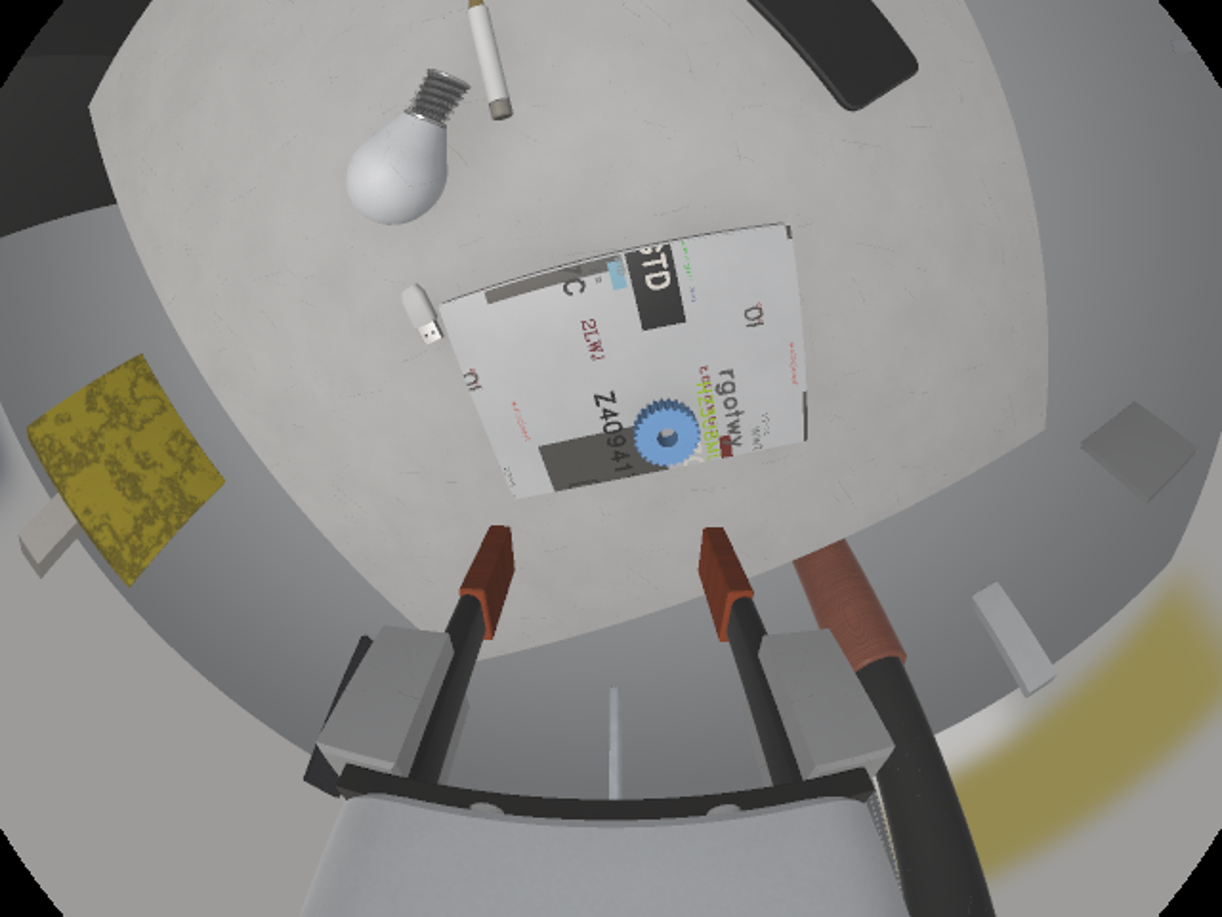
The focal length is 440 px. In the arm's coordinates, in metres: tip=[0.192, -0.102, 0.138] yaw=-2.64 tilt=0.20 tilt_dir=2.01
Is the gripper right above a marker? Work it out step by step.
Marker: at (489, 60)
Where the gripper would land: (610, 396)
Offset right in the picture ≈ -0.064 m
Offset up in the picture ≈ 0.195 m
Picture right, in the arm's axes = (cos(yaw), sin(yaw)) = (cos(-2.64), sin(-2.64)) = (-0.877, -0.481)
Picture up, in the arm's axes = (-sin(yaw), cos(yaw)) = (0.481, -0.877)
Move = offset right · picture right + offset up · picture up = -0.064 · (-0.877, -0.481) + 0.195 · (0.481, -0.877) = (0.150, -0.140) m
Target = tip + move = (0.192, -0.102) + (0.150, -0.140) = (0.342, -0.242) m
Distance to move = √(0.150² + (-0.140)²) = 0.205 m
Lined up (within 0.02 m)? 0.205 ≥ 0.02, so no
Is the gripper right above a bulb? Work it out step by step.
Bulb: at (405, 155)
Where the gripper would land: (610, 396)
Offset right in the picture ≈ -0.095 m
Offset up in the picture ≈ 0.139 m
Picture right, in the arm's axes = (cos(yaw), sin(yaw)) = (cos(-2.64), sin(-2.64)) = (-0.877, -0.481)
Picture up, in the arm's axes = (-sin(yaw), cos(yaw)) = (0.481, -0.877)
Move = offset right · picture right + offset up · picture up = -0.095 · (-0.877, -0.481) + 0.139 · (0.481, -0.877) = (0.150, -0.076) m
Target = tip + move = (0.192, -0.102) + (0.150, -0.076) = (0.342, -0.178) m
Distance to move = √(0.150² + (-0.076)²) = 0.168 m
Lined up (within 0.02 m)? 0.168 ≥ 0.02, so no
